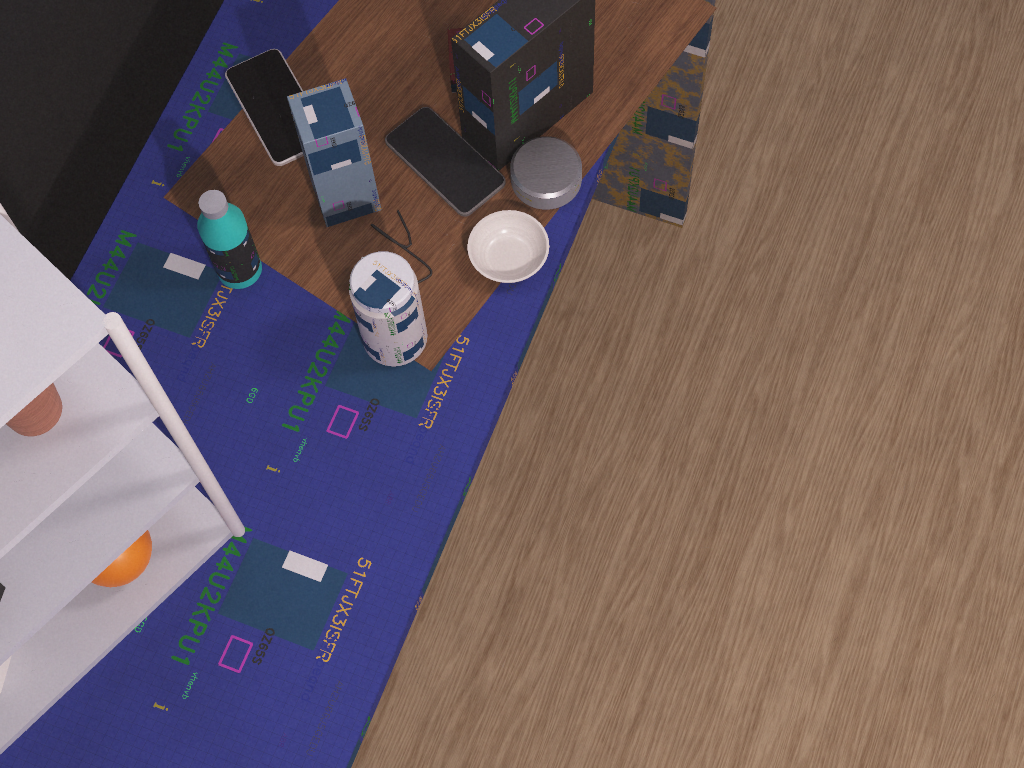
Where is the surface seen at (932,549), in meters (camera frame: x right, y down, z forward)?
(0.703, 0.277, 2.718)

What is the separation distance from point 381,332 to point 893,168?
5.039 feet

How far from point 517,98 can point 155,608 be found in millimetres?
698

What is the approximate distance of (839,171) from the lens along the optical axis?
300.7 cm

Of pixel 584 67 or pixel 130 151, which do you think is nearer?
pixel 584 67

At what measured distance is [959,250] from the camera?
9.631ft

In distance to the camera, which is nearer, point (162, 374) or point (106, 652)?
point (106, 652)

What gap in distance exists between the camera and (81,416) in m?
1.454

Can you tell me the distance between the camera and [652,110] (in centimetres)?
266.0

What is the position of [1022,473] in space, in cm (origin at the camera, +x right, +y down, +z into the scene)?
(86.9, 15.2, 276.5)

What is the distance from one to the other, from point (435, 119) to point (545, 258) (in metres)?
0.243

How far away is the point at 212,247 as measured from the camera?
1.817 metres

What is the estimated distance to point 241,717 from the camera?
1710 millimetres

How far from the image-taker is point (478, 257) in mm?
1899

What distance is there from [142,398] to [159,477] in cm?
17.8

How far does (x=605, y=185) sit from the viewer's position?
293.8 centimetres

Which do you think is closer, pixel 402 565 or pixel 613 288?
pixel 402 565
